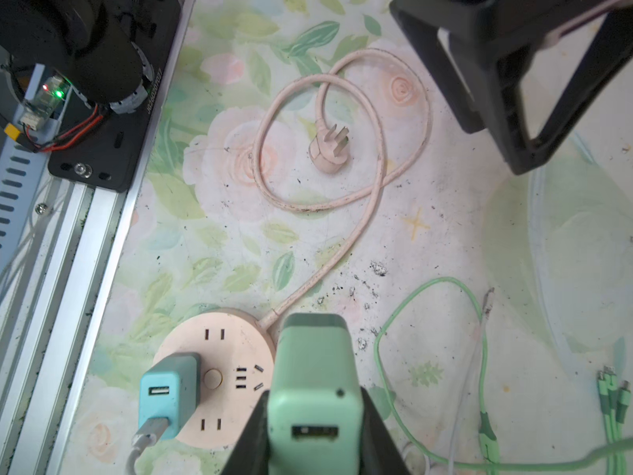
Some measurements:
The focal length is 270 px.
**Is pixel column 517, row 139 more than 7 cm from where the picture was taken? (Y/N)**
Y

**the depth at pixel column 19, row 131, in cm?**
24.9 cm

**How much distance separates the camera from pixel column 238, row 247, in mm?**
258 mm

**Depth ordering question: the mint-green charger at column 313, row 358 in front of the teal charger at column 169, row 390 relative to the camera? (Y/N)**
Y

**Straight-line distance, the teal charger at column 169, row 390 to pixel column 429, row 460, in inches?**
9.5 in

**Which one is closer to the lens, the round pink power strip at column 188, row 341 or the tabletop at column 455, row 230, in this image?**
The round pink power strip

